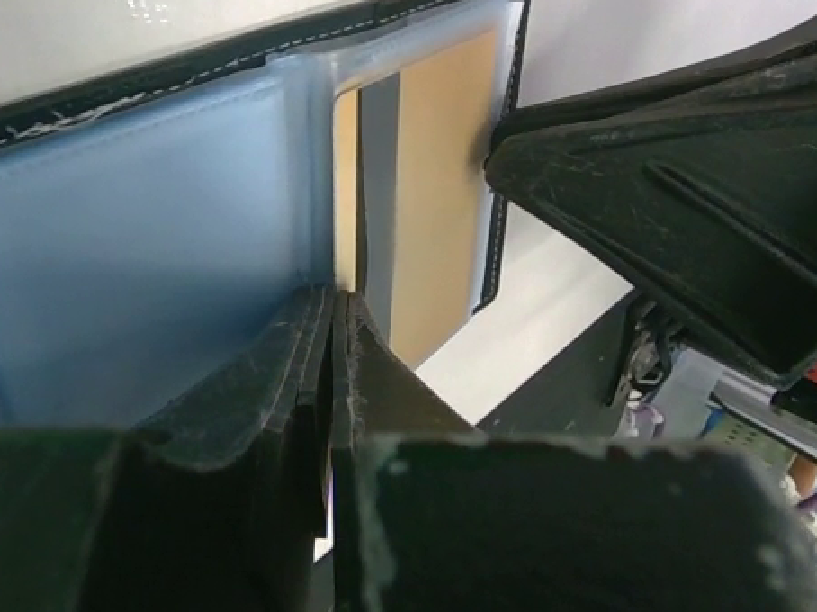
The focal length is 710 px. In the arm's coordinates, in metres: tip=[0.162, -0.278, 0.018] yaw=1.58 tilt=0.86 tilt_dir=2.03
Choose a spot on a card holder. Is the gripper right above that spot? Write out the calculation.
Card holder: pixel (56, 258)
Where the gripper would land: (312, 286)
Gap right in the image ≈ -0.050 m
Gap up in the image ≈ 0.031 m
Image right, in the arm's axes = (cos(yaw), sin(yaw)) = (cos(1.58), sin(1.58)) = (-0.009, 1.000)
Image up, in the arm's axes = (-sin(yaw), cos(yaw)) = (-1.000, -0.009)
Move = gap right × image right + gap up × image up = -0.050 × (-0.009, 1.000) + 0.031 × (-1.000, -0.009) = (-0.031, -0.050) m
Target = tip + move = (0.162, -0.278) + (-0.031, -0.050) = (0.131, -0.328) m
Distance to move = √((-0.031)² + (-0.050)²) = 0.059 m
Lined up (within 0.02 m)? 0.059 ≥ 0.02, so no
